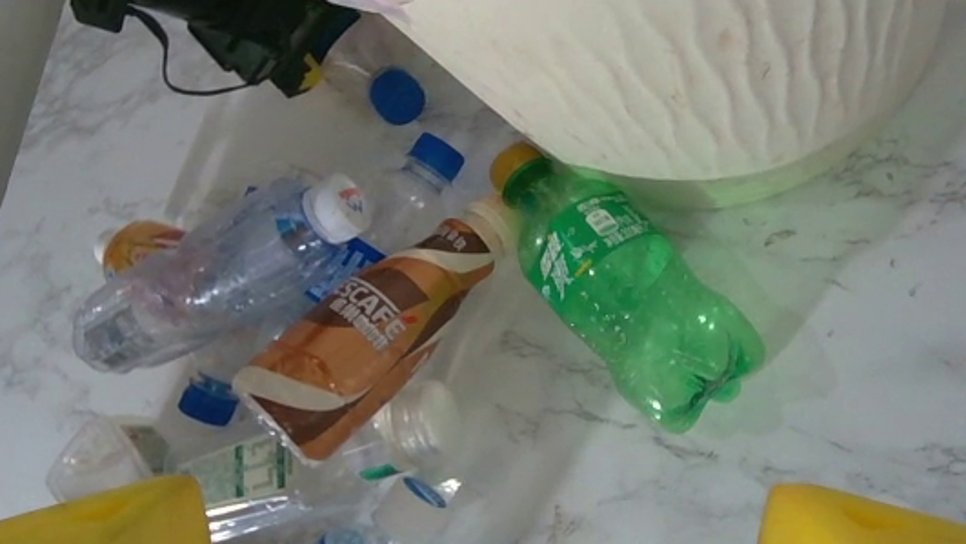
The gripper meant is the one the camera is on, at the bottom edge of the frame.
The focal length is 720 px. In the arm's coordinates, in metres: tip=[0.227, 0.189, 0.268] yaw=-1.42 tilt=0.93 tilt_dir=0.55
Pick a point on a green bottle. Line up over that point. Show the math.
Green bottle: at (635, 302)
Going straight down, the gripper lands at: (766, 538)
Gap right in the image: about -0.032 m
Gap up in the image: about 0.092 m
Image right, in the arm's axes = (cos(yaw), sin(yaw)) = (cos(-1.42), sin(-1.42)) = (0.150, -0.989)
Image up, in the arm's axes = (-sin(yaw), cos(yaw)) = (0.989, 0.150)
Move = gap right * image right + gap up * image up = -0.032 * (0.150, -0.989) + 0.092 * (0.989, 0.150) = (0.086, 0.045) m
Target = tip + move = (0.227, 0.189) + (0.086, 0.045) = (0.313, 0.234) m
Length of the move = sqrt(0.086^2 + 0.045^2) = 0.097 m
Lined up to begin with (within 0.02 m)? 0.097 >= 0.02, so no
